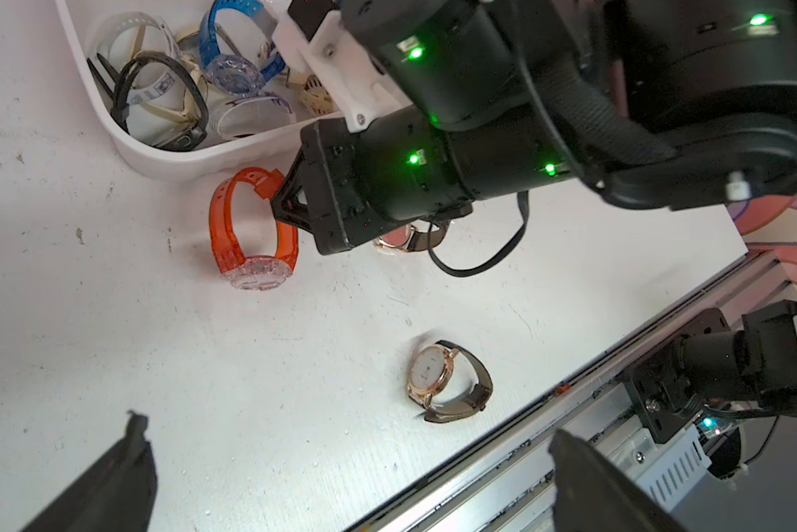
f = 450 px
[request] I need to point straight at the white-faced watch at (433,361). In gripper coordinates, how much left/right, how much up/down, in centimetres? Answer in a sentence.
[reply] To center the white-faced watch at (433,361) on the tool axis, the gripper moves 6.7cm to the right and 17.0cm down.
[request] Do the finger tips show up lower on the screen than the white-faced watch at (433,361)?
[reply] Yes.
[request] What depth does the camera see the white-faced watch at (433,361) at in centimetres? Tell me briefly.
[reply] About 35.1cm.
